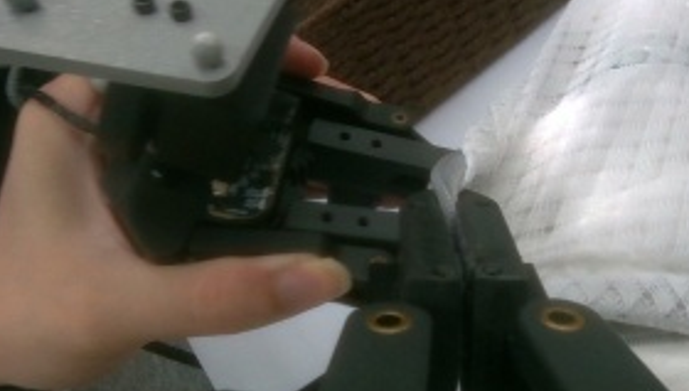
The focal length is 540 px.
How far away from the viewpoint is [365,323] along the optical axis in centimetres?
7.1

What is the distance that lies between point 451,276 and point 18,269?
0.126 m

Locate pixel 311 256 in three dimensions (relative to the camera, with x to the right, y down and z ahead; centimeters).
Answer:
(-0.8, 1.5, 13.5)

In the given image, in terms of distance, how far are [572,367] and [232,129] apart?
0.089 m

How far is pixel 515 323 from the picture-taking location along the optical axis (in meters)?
0.070

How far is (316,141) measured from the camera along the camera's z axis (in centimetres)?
16.2

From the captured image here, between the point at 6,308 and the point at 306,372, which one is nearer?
the point at 6,308

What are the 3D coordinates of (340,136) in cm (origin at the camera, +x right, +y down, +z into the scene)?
(-0.1, -1.8, 16.6)

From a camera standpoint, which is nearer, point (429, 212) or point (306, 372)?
point (429, 212)

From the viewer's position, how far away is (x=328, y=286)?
13.1 cm

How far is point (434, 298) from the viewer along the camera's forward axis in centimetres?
7.7

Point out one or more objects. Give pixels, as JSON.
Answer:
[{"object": "garment", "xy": [454, 165]}]

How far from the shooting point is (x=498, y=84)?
390 millimetres

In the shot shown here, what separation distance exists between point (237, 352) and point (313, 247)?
0.226m

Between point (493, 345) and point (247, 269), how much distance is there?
0.071 metres

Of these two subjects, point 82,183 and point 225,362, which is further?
point 225,362

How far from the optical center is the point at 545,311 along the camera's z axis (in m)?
0.069

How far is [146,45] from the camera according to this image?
0.324ft
